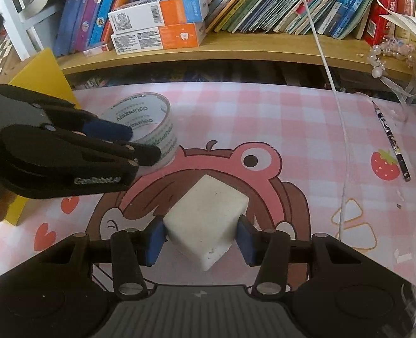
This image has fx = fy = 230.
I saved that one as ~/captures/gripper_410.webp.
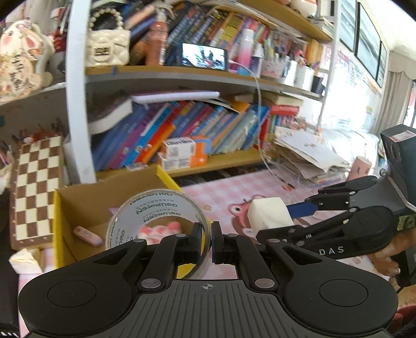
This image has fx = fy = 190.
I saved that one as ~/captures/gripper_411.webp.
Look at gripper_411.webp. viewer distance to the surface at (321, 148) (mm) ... 719
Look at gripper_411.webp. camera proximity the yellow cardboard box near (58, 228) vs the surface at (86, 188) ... yellow cardboard box near (58, 228)
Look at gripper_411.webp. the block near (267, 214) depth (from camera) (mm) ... 215
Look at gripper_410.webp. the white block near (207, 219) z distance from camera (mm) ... 135
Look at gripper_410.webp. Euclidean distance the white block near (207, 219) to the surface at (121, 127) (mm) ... 113
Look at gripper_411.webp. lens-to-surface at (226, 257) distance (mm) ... 97
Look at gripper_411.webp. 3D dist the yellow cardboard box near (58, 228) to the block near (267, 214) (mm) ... 315
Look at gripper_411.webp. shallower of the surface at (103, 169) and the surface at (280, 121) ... surface at (103, 169)
